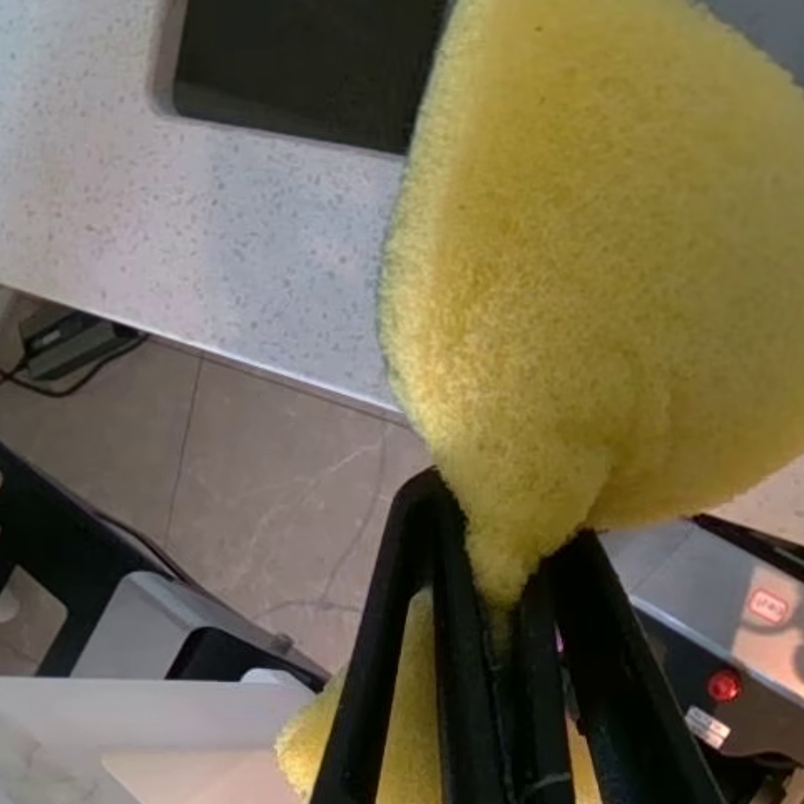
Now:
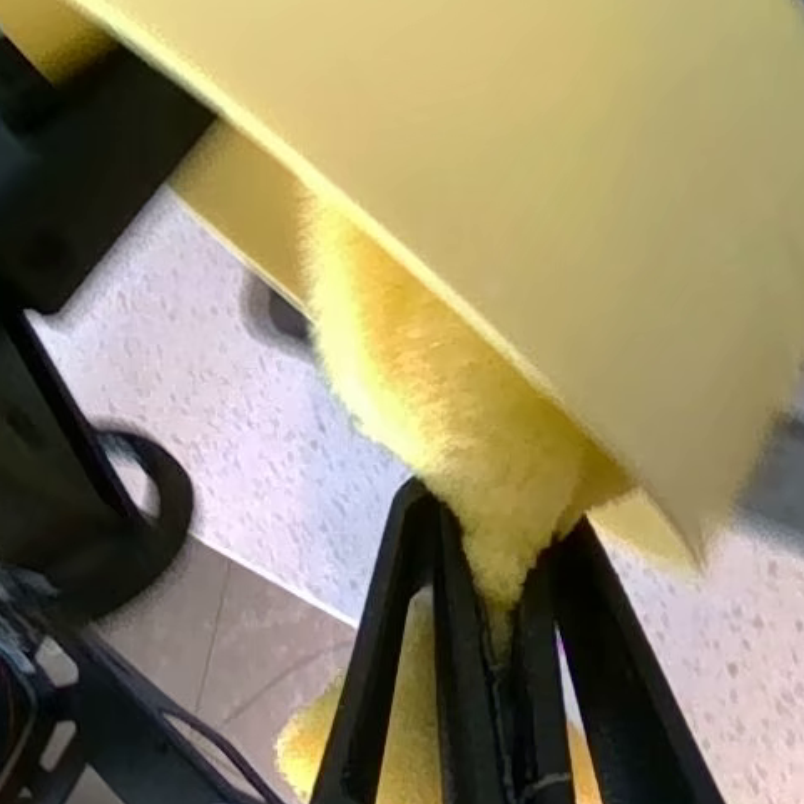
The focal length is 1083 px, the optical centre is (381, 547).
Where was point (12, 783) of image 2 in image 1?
out of view
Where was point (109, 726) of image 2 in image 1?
[33, 523]
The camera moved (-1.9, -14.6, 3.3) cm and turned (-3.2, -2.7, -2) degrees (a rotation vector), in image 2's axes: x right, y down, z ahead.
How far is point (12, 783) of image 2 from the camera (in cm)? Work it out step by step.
In image 1: out of view, so can't triangulate
Depth by eye ~ 57.7 cm
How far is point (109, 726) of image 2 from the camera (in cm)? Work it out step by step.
In image 1: (33, 523)
Lens distortion: small
Without the rotation = (33, 523) rotated by (3.2, 2.7, 2) degrees = (90, 452)
Parallax in y = 452 - 726 = -274 px
Pixels from centre = 452 - 547 = -95 px
Depth = (focal length * move down - pixels from centre * move ahead) / parallax = (1083 * (-14.6) - (-95) * 3.3) / (-274) = (-15811.8 - (-313.5)) / (-274) = -15498.3 / (-274) = 56.6 cm
